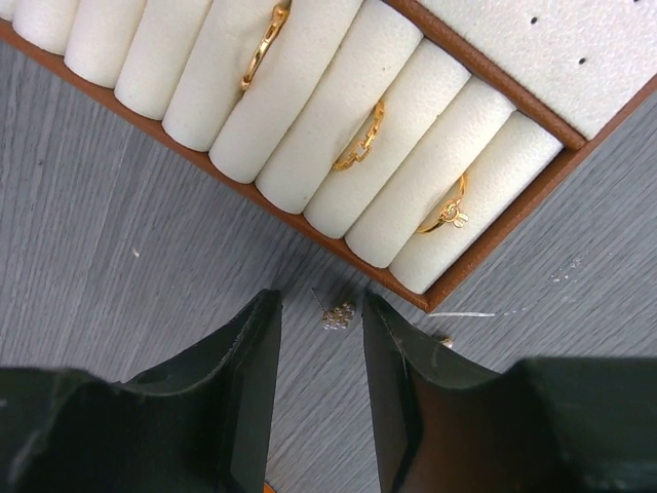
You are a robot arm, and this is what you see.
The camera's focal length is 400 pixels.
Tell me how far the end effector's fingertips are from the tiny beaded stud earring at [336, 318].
1.0 centimeters
